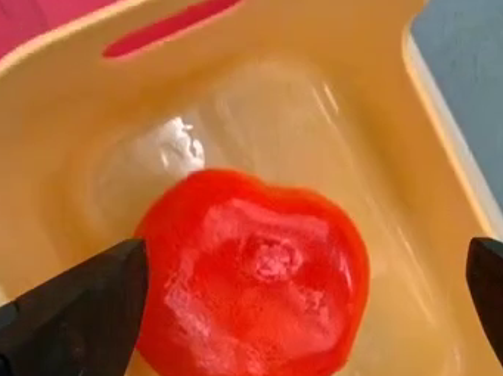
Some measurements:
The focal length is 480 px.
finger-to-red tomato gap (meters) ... 0.034
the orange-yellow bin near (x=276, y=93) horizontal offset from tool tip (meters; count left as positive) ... 0.006
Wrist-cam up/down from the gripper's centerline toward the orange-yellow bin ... up
